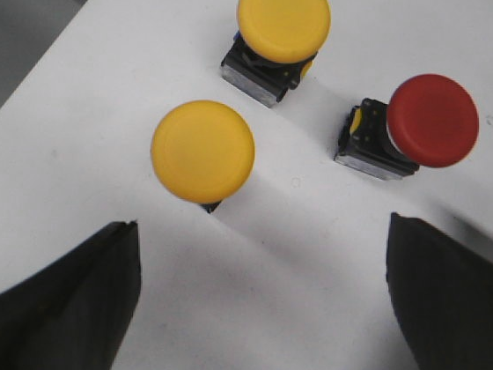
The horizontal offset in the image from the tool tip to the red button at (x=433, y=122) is 7.0 cm right.
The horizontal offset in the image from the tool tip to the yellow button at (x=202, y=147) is 2.1 cm left.
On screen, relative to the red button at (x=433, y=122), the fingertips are lower.
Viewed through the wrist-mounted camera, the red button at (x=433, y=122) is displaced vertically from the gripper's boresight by 2.0 cm up.
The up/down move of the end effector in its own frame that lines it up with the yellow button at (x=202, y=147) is 1.7 cm up.
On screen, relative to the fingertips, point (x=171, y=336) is lower.
